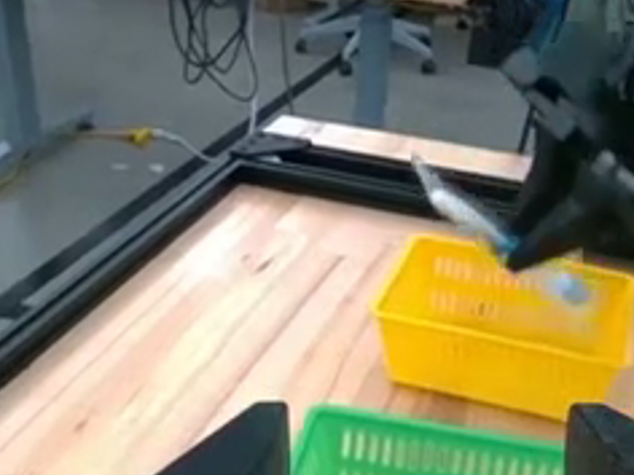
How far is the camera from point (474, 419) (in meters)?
0.515

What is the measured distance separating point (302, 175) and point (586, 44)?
379 millimetres

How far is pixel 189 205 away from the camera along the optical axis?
74.6 cm

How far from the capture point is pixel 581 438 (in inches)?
3.83

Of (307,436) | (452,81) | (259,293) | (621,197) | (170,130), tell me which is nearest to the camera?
(307,436)

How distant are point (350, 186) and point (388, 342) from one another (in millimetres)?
277

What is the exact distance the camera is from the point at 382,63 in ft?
8.201

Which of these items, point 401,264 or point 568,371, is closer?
point 568,371

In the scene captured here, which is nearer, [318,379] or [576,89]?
[576,89]

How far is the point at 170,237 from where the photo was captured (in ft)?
2.343

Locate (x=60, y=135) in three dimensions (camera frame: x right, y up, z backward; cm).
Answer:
(-89.4, 35.2, -311.1)

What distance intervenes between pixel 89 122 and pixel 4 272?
42.71 inches

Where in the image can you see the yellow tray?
(509, 331)

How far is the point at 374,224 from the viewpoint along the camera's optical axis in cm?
75.0

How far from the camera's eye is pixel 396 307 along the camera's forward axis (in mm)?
564

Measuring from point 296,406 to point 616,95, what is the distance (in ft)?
0.839

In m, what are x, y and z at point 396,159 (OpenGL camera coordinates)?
(0.077, 0.074, -0.842)

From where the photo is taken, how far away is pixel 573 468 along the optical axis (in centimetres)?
10.1
